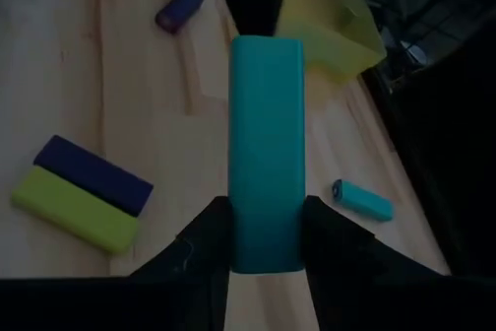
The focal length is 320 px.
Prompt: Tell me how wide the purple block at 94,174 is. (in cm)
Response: Approximately 2.4 centimeters.

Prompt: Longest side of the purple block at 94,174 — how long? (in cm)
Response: Approximately 7.4 centimeters.

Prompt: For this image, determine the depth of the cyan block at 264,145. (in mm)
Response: Approximately 99 millimeters.

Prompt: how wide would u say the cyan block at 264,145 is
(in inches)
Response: Approximately 0.9 inches.

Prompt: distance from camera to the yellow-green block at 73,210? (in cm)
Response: Approximately 19.8 centimeters.

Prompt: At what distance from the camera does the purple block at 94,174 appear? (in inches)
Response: Approximately 8.4 inches.

